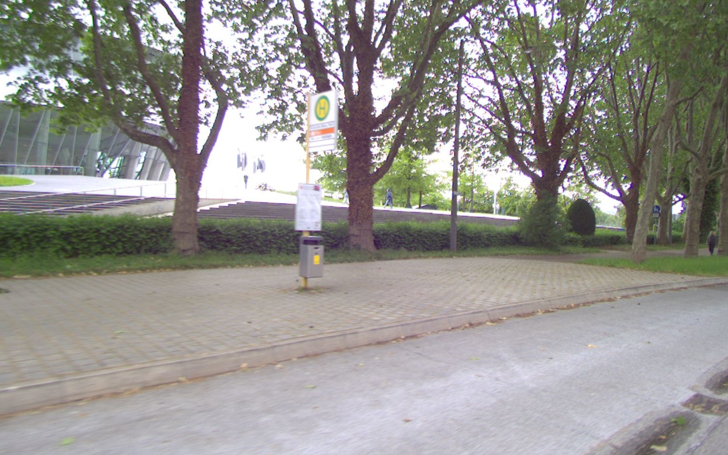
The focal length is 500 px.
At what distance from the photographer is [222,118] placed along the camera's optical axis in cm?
1502

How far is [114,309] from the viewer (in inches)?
253

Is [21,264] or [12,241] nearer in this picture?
[21,264]

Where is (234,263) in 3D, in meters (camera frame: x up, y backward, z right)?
(-0.91, -13.13, -3.41)

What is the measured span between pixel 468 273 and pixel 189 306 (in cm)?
743

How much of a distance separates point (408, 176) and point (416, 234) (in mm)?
33020

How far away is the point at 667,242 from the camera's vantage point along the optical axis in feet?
139

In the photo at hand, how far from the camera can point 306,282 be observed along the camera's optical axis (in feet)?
30.0

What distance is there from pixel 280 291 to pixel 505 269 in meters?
7.64

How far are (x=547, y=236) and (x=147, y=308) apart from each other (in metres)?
23.8

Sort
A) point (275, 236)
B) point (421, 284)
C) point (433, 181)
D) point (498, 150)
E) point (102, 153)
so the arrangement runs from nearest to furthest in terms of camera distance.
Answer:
point (421, 284)
point (275, 236)
point (498, 150)
point (433, 181)
point (102, 153)

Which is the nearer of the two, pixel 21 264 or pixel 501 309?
pixel 501 309

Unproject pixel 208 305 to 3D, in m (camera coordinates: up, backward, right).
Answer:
(-1.06, -6.97, -2.19)

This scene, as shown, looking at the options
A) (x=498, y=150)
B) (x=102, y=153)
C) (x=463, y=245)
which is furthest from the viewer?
(x=102, y=153)

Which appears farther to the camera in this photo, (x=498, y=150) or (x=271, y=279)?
(x=498, y=150)

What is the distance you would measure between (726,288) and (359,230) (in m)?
10.8

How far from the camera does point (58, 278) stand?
31.3ft

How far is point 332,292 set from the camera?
8736 millimetres

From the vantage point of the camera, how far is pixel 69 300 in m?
7.05

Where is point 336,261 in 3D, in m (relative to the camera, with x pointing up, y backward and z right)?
(-1.01, -15.45, -0.84)

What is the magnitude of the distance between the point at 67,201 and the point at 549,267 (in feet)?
68.9

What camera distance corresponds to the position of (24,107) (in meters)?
16.0

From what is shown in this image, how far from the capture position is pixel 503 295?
9128 mm
